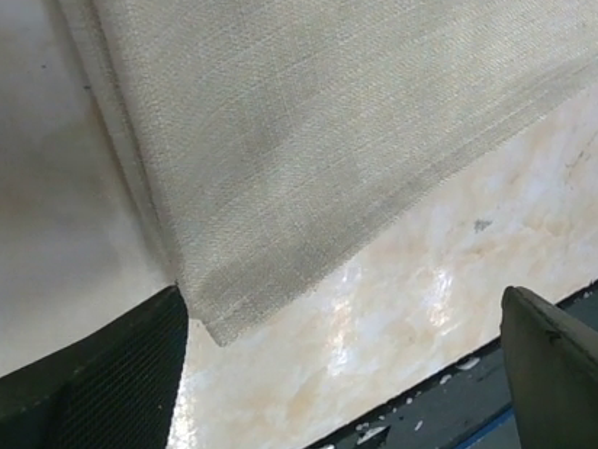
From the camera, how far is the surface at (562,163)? 276 mm.
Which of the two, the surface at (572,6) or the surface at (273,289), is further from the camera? The surface at (572,6).
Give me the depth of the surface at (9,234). 142 mm.
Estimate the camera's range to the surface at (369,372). 258 mm.
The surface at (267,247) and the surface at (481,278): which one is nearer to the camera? The surface at (267,247).
